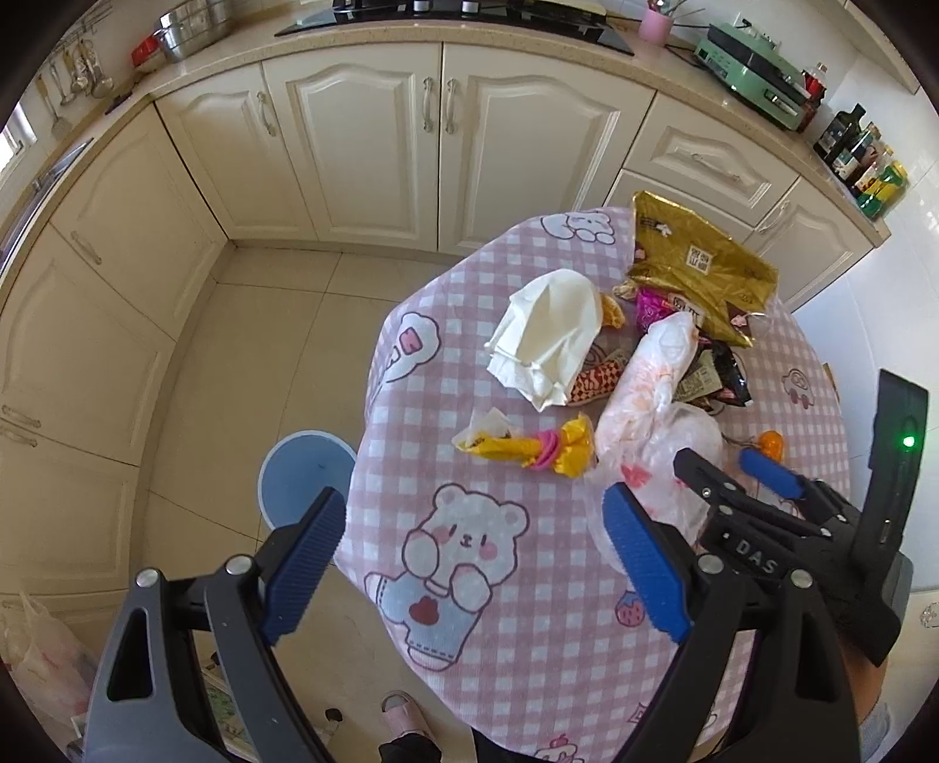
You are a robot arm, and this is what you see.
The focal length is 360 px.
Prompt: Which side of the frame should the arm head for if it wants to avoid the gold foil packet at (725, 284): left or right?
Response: left

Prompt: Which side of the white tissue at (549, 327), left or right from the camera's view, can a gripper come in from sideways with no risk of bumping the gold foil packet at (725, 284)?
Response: left

